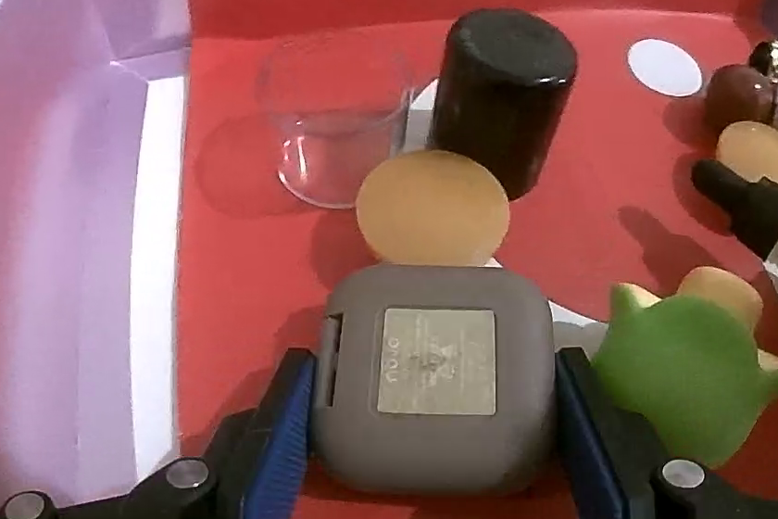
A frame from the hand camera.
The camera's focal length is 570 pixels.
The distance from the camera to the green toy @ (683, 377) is 10.2cm.
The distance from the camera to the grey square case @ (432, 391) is 10.5cm.
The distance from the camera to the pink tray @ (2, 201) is 10.4cm.
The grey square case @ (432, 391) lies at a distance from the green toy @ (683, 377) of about 4.9cm.
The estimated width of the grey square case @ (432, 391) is 4.6cm.
